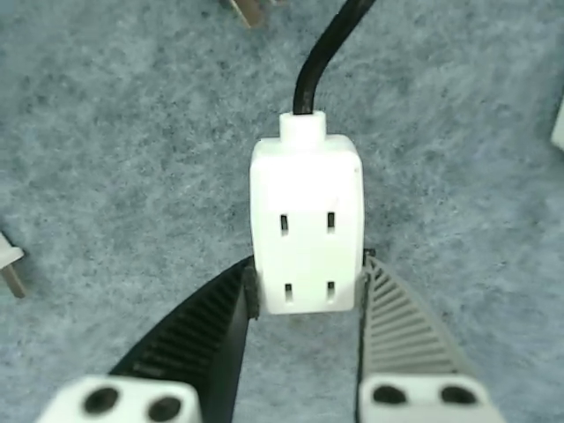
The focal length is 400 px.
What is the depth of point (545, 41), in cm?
10.8
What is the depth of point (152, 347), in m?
0.089
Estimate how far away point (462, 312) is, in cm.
15.4
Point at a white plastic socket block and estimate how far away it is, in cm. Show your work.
Pixel: (306, 171)
Endpoints: (251, 215), (363, 210)
Size in pixels = √((363 − 251)² + (215 − 210)²) = 112 px
Actual size ≈ 3.0 cm
Distance = focal length × actual size / size in pixels = 400 × 3.0 / 112 = 10.7 cm
